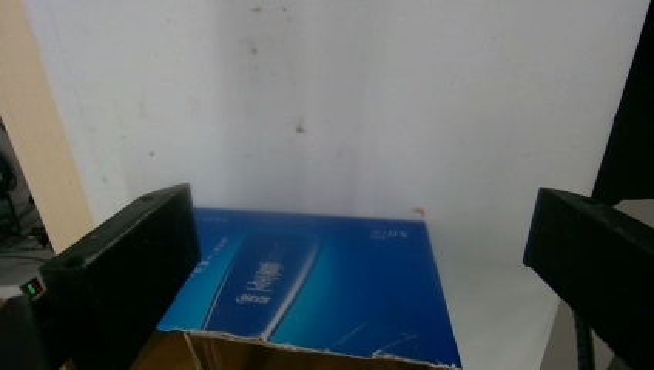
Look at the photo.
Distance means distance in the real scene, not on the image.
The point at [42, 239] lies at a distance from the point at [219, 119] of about 1.297 meters.
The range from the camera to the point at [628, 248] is 0.064 meters.
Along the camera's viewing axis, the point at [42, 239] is 1.187 meters out.
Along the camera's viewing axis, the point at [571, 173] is 0.281 meters out.
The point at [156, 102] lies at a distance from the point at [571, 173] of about 0.374 meters.
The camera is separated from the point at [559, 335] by 0.350 meters.
